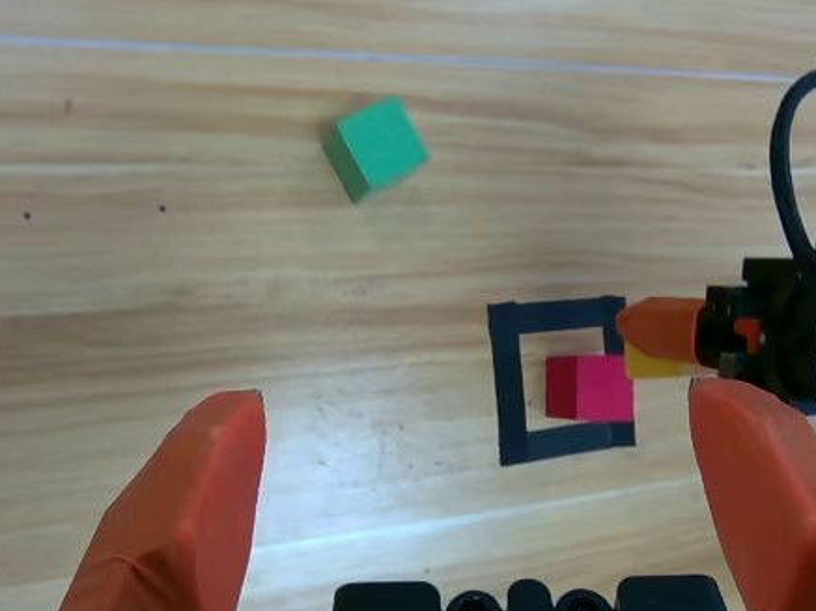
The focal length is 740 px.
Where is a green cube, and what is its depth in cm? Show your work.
Position in the image: (376, 144)
Opposite edges: (333, 169), (413, 127)
Size in pixels = √((413 − 333)² + (169 − 127)²) = 90 px
Physical size ≈ 5.3 cm
Depth = focal length × physical size ÷ size in pixels = 740 × 5.3 ÷ 90 = 43.6 cm
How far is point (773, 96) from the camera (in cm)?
54.2
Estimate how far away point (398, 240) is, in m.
0.447
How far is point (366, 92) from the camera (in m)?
0.440
